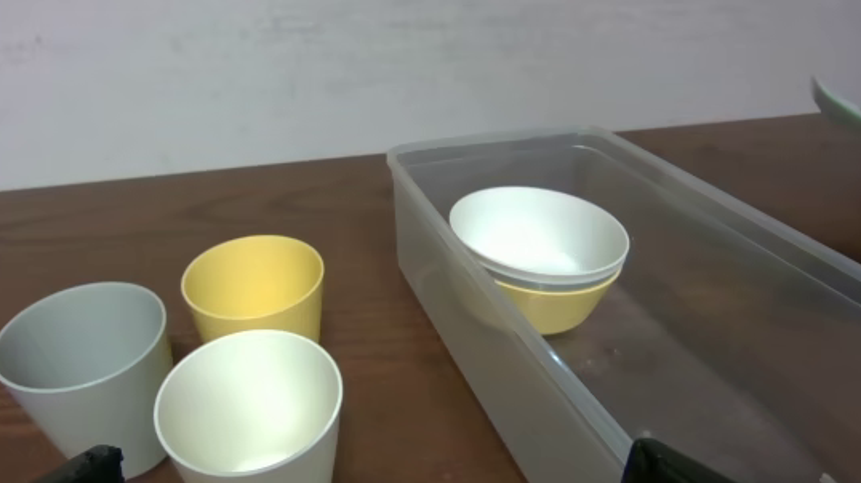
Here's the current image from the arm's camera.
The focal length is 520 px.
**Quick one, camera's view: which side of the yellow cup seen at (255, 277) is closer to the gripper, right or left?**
right

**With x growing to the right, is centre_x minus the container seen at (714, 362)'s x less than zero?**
yes

